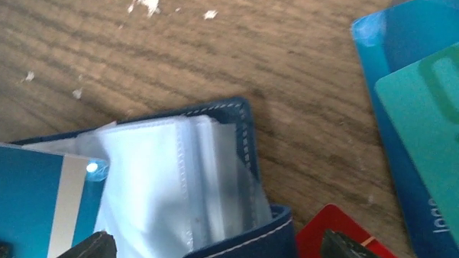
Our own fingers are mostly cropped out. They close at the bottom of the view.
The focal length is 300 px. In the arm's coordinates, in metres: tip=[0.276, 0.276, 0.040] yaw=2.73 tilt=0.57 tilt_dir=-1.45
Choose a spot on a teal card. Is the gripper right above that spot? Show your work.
Teal card: at (421, 127)
Going straight down, the gripper lands at: (218, 250)
Gap right in the picture ≈ 0.063 m
Gap up in the picture ≈ 0.040 m
Picture right, in the arm's axes = (cos(yaw), sin(yaw)) = (cos(2.73), sin(2.73)) = (-0.916, 0.400)
Picture up, in the arm's axes = (-sin(yaw), cos(yaw)) = (-0.400, -0.916)
Move = gap right × picture right + gap up × picture up = 0.063 × (-0.916, 0.400) + 0.040 × (-0.400, -0.916) = (-0.074, -0.011) m
Goal = tip + move = (0.276, 0.276) + (-0.074, -0.011) = (0.202, 0.265) m
Length of the move = √((-0.074)² + (-0.011)²) = 0.075 m
Lined up (within 0.02 m)? 0.075 ≥ 0.02, so no
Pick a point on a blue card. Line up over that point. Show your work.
Blue card: at (24, 197)
Going straight down, the gripper lands at: (218, 250)
Gap right in the picture ≈ -0.075 m
Gap up in the picture ≈ 0.014 m
Picture right, in the arm's axes = (cos(yaw), sin(yaw)) = (cos(2.73), sin(2.73)) = (-0.916, 0.400)
Picture up, in the arm's axes = (-sin(yaw), cos(yaw)) = (-0.400, -0.916)
Move = gap right × picture right + gap up × picture up = -0.075 × (-0.916, 0.400) + 0.014 × (-0.400, -0.916) = (0.063, -0.043) m
Goal = tip + move = (0.276, 0.276) + (0.063, -0.043) = (0.339, 0.233) m
Length of the move = √(0.063² + (-0.043)²) = 0.076 m
Lined up before moving (within 0.02 m)? 0.076 ≥ 0.02, so no
